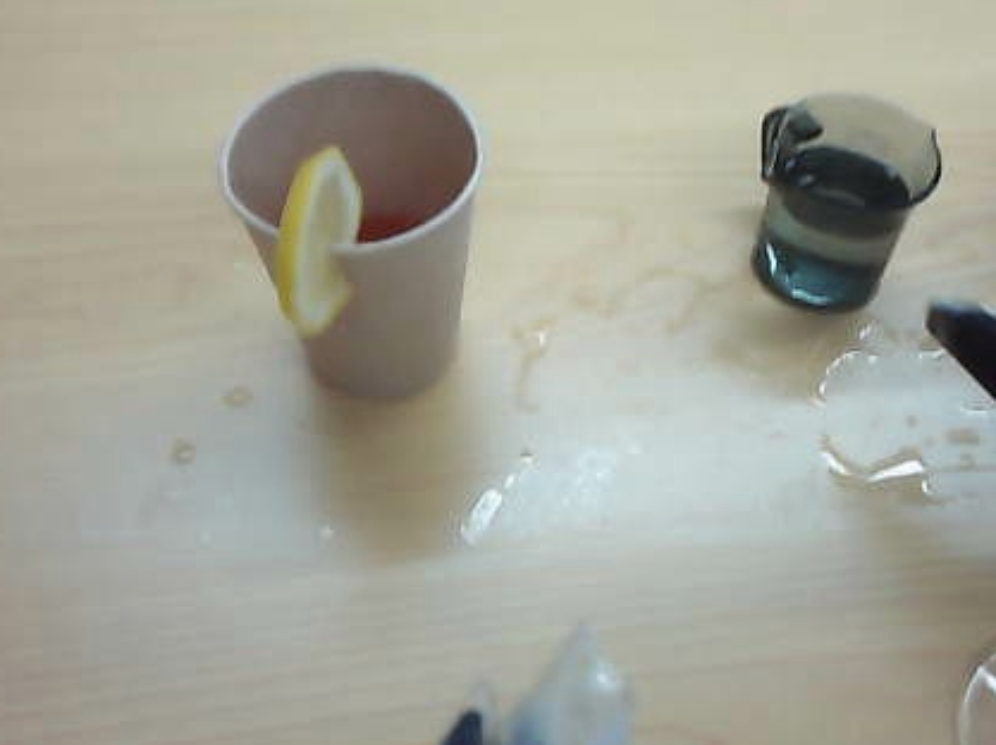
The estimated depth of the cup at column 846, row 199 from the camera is 37 centimeters.
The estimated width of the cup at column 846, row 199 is 5 centimeters.
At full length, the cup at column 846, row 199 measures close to 8 centimeters.
